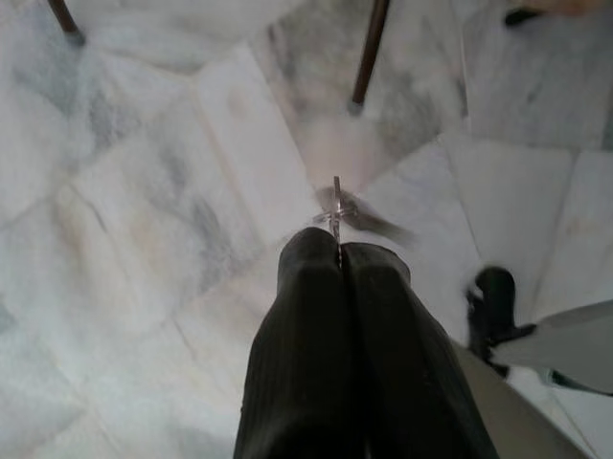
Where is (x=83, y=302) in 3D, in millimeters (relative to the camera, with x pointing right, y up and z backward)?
(-365, -119, -636)

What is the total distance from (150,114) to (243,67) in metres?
0.171

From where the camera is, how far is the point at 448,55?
65.5cm

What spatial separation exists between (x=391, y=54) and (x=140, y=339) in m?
0.630

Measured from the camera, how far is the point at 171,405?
63.6cm

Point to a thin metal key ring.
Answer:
(335,205)

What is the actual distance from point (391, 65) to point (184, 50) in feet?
1.130

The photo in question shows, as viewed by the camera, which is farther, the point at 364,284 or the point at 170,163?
the point at 170,163

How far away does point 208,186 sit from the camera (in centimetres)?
63.8

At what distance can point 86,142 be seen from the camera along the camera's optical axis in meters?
0.635

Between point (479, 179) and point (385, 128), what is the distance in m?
0.181

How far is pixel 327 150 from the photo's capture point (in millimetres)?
643

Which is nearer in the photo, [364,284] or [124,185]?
[364,284]

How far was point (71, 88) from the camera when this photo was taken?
0.634 m

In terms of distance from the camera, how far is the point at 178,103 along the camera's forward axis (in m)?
0.638

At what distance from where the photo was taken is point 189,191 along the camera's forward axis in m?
0.637

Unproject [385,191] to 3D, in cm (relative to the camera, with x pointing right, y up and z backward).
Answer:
(13.0, 6.3, -64.5)
